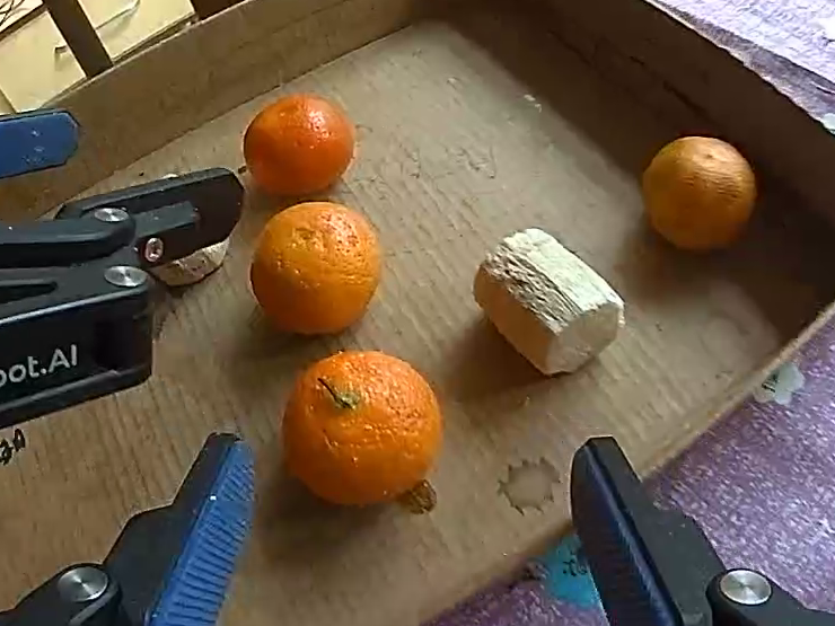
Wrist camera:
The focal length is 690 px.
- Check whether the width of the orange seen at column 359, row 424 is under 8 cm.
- yep
